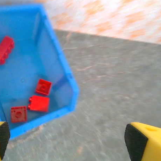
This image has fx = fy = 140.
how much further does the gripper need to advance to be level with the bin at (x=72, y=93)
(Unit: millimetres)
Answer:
153 millimetres
